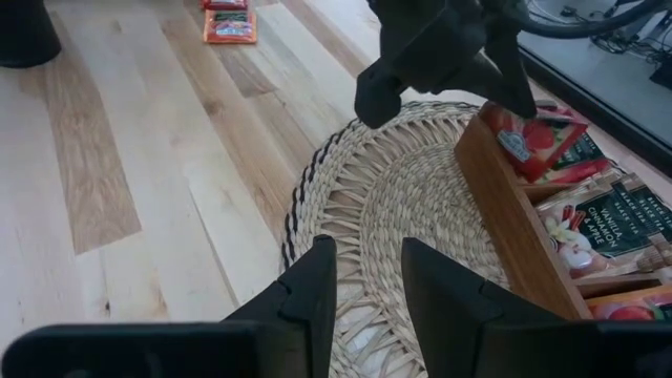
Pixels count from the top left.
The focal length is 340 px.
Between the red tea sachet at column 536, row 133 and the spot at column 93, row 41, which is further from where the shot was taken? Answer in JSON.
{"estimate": "spot at column 93, row 41"}
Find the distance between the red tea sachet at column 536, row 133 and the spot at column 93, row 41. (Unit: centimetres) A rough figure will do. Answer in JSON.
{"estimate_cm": 48}
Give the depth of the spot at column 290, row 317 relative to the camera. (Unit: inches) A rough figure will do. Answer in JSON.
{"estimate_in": 2}
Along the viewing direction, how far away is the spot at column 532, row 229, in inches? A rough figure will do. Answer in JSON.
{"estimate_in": 9}
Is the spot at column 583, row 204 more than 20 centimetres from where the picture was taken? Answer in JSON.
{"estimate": true}
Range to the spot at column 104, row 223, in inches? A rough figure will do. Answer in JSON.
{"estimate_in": 10}
